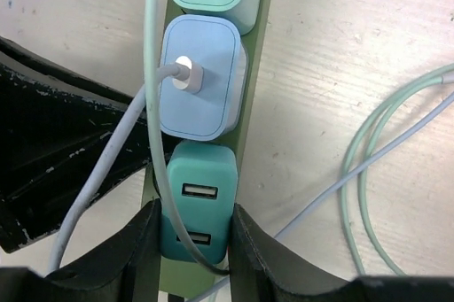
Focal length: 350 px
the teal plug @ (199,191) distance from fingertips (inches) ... 0.9
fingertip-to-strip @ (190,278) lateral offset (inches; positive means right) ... -0.1
